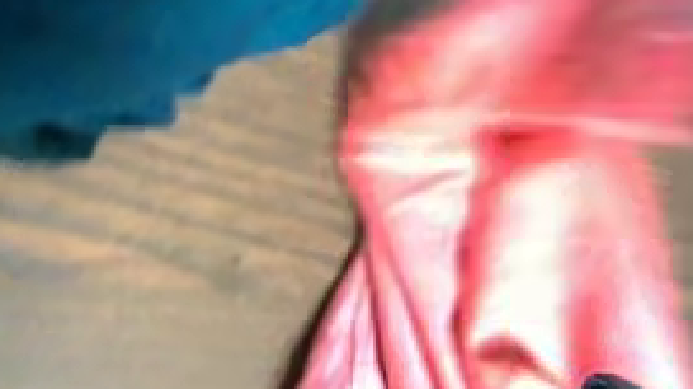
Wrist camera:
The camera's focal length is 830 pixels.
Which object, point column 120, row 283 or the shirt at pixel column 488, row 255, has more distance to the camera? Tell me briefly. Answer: The shirt at pixel column 488, row 255 is the farther one.
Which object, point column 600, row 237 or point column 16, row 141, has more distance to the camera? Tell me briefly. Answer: Point column 600, row 237 is the farther one.
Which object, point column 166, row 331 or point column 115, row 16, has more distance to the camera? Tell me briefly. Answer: Point column 166, row 331 is the farther one.
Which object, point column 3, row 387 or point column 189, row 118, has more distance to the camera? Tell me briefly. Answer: Point column 189, row 118 is the farther one.
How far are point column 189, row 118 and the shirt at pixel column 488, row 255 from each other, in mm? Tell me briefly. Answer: Somewhere around 157mm.
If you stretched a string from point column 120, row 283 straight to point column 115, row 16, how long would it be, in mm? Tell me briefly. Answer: That's roughly 126mm.
